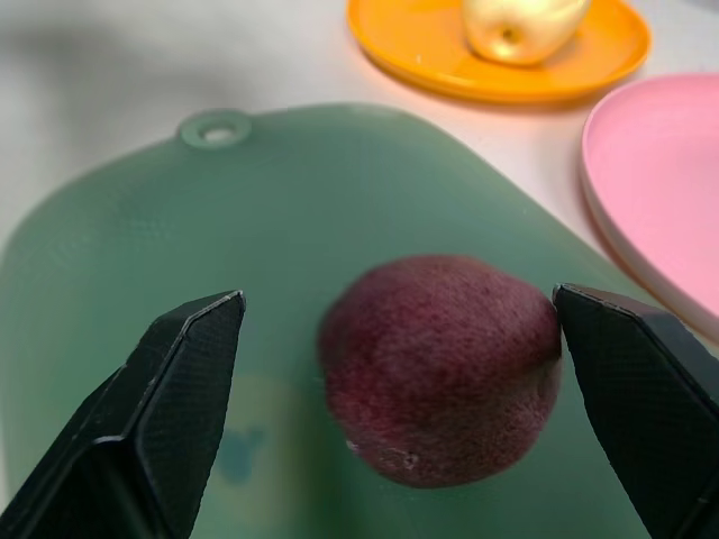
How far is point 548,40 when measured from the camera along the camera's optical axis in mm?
270

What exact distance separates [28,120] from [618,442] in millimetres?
301

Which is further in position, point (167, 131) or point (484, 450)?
point (167, 131)

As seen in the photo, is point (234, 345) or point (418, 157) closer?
point (234, 345)

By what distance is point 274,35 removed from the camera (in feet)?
1.033

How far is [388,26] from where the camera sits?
0.317m

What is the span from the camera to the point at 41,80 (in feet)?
0.881

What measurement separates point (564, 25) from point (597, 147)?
0.090 m

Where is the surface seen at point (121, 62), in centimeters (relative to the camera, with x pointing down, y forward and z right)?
(-13.3, 28.5, -15.0)

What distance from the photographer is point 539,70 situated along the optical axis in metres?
0.281

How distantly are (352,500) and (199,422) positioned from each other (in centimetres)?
6.5

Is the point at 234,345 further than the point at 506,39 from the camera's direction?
No

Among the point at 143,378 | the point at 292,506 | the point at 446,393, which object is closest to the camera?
the point at 143,378

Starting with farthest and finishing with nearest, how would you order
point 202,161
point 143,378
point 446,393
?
1. point 202,161
2. point 446,393
3. point 143,378

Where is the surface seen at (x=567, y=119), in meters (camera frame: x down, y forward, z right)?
(-0.086, 0.255, 0.123)

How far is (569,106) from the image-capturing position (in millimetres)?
264

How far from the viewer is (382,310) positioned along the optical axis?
104mm

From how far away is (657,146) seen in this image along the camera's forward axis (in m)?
0.233

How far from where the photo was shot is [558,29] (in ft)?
0.872

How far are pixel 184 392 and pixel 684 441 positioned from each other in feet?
0.236

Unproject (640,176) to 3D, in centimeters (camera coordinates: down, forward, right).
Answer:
(-4.5, 21.8, 14.2)

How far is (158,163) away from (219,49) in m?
0.127

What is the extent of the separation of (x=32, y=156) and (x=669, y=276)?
0.961ft
